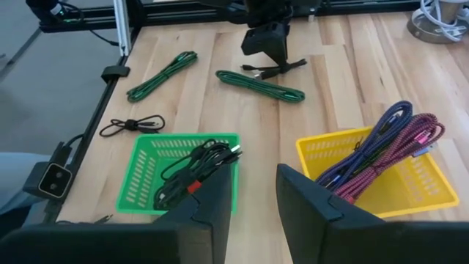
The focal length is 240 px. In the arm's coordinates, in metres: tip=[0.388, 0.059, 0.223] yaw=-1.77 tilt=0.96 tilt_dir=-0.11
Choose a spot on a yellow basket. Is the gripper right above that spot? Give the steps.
Yellow basket: pixel (432, 180)
Going straight down, the gripper lands at: (263, 251)
Gap right in the image ≈ 0.206 m
Gap up in the image ≈ 0.068 m
Image right, in the arm's axes = (cos(yaw), sin(yaw)) = (cos(-1.77), sin(-1.77)) = (-0.198, -0.980)
Image up, in the arm's axes = (-sin(yaw), cos(yaw)) = (0.980, -0.198)
Move = gap right × image right + gap up × image up = 0.206 × (-0.198, -0.980) + 0.068 × (0.980, -0.198) = (0.026, -0.215) m
Goal = tip + move = (0.388, 0.059) + (0.026, -0.215) = (0.414, -0.156) m
Length of the move = √(0.026² + (-0.215)²) = 0.217 m
Lined up (within 0.02 m)? 0.217 ≥ 0.02, so no
